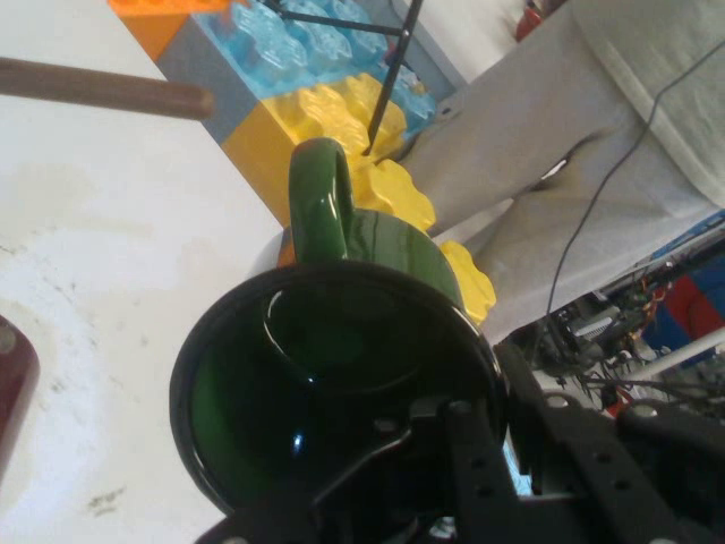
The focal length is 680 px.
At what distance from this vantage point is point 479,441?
12.3 centimetres

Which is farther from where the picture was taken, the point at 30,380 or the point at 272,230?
the point at 272,230

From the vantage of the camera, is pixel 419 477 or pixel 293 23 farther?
pixel 293 23

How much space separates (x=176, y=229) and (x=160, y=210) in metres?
0.021

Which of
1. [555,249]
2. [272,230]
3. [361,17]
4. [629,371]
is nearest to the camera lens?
[272,230]

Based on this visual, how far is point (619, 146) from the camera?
0.866m

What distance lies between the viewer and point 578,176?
3.000ft

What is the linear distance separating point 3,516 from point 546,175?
2.578 ft

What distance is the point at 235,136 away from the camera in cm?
99.1

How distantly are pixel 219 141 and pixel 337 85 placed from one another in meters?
0.219

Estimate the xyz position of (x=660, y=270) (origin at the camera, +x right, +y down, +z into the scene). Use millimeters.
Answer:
(913, -3, 2123)

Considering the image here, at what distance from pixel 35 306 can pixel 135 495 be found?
0.140m

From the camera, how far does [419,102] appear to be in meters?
1.259

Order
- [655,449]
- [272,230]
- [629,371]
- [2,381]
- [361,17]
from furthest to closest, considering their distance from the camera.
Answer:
[629,371], [361,17], [272,230], [2,381], [655,449]

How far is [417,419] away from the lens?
0.460 ft

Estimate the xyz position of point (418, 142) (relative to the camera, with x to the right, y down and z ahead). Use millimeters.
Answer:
(84, -199, 1056)

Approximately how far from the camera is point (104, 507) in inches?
16.26

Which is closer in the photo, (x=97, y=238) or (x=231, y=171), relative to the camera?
(x=97, y=238)

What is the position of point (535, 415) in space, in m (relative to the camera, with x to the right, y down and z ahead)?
(0.035, 0.030, 0.142)

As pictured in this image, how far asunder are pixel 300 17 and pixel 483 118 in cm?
33.6

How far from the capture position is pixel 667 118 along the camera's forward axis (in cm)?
81.0

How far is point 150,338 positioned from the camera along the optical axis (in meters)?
0.499

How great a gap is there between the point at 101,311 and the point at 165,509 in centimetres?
14.4
